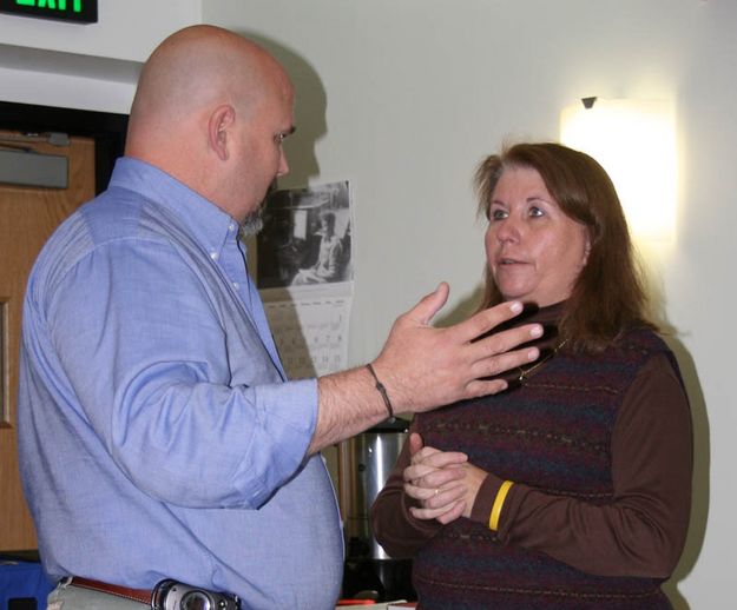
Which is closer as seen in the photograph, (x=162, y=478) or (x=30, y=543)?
(x=162, y=478)

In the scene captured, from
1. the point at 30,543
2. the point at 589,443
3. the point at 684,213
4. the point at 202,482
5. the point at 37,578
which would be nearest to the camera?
the point at 202,482

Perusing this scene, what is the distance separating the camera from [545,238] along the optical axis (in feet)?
6.21

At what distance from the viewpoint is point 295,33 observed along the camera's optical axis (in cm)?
339

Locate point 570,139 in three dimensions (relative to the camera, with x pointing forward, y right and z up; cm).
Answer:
(242, 45, 37)

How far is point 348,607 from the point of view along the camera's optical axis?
2252mm

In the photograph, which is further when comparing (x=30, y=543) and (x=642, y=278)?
(x=30, y=543)

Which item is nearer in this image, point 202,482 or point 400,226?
point 202,482

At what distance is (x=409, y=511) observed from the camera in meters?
1.85

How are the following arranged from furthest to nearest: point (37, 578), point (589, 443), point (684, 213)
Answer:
point (37, 578) > point (684, 213) > point (589, 443)

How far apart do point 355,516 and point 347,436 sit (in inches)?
62.3

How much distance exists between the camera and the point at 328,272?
3.25m

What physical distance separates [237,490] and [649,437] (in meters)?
0.73

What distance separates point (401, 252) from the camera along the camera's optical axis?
3.03m

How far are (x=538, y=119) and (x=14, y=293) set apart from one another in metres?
1.85

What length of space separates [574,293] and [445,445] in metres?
0.35

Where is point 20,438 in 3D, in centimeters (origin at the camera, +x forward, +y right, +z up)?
(152, -48, -19)

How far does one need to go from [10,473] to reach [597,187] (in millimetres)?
2321

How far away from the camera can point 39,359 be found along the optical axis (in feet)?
4.67

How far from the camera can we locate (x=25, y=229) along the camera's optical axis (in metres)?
3.58

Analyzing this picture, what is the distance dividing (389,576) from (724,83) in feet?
4.48

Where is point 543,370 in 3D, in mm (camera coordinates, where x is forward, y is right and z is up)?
(1807, 289, -108)

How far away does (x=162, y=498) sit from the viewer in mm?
1271
